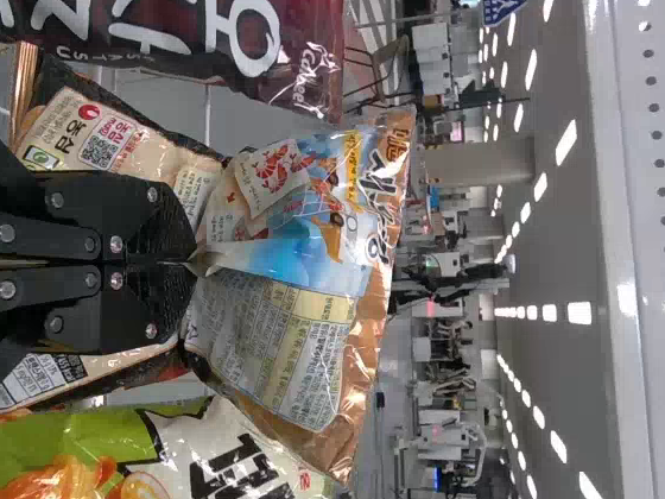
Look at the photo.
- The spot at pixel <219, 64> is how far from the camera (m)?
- 0.286 meters
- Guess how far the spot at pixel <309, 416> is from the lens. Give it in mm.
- 155 millimeters
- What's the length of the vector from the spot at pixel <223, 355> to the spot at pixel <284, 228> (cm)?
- 5.3 centimeters
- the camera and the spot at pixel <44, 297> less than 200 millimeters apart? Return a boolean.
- true
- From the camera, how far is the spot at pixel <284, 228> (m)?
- 0.160 meters
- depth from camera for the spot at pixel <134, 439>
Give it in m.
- 0.248 meters
